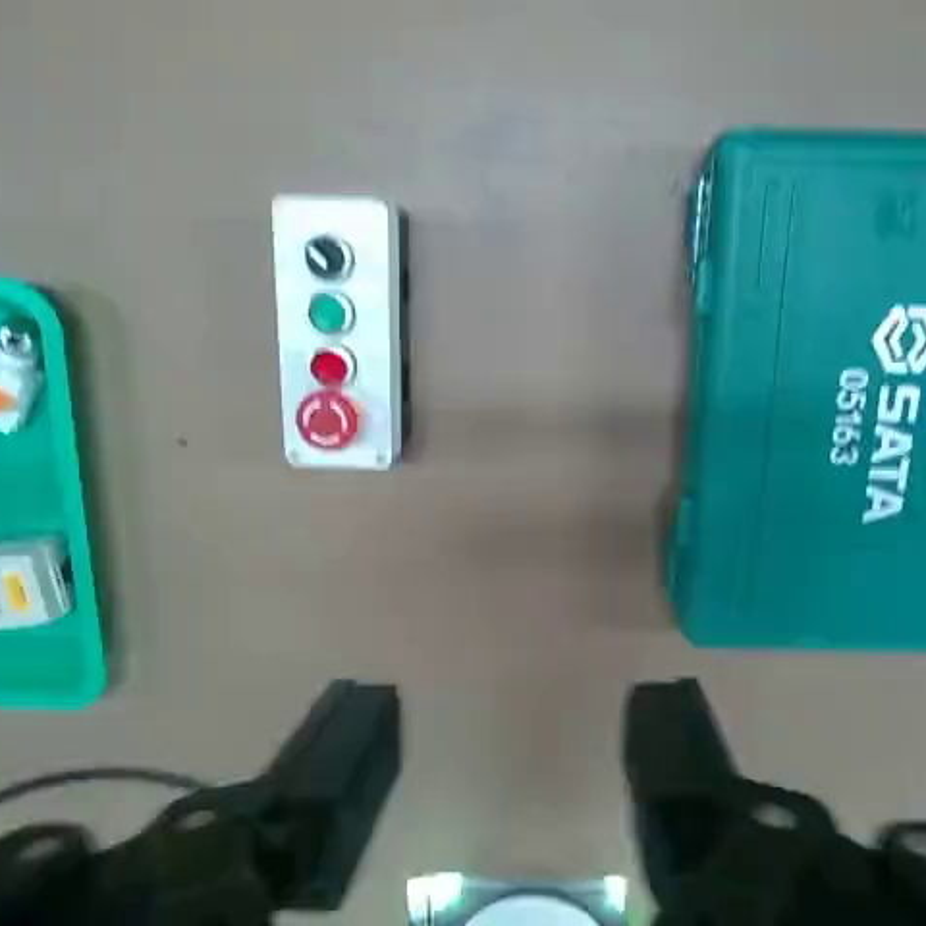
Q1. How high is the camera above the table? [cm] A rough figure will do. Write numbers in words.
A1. Fifty-four centimetres

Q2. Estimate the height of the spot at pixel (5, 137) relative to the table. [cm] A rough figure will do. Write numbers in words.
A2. Zero centimetres

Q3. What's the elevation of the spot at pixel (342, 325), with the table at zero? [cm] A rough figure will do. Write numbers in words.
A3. Eight centimetres

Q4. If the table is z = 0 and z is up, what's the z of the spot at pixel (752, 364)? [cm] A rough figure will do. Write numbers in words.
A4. Seven centimetres

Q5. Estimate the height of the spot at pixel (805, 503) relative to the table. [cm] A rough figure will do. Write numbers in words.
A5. Seven centimetres

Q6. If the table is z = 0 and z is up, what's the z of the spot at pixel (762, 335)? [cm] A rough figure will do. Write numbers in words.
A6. Seven centimetres

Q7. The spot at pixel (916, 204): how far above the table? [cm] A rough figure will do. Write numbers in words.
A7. Seven centimetres

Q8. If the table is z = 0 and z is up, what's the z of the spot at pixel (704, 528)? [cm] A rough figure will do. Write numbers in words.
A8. Seven centimetres

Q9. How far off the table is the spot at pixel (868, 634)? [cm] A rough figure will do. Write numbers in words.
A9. Seven centimetres

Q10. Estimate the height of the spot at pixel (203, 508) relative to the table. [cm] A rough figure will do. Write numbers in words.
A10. Zero centimetres

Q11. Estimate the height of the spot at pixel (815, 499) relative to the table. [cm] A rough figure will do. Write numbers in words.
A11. Seven centimetres

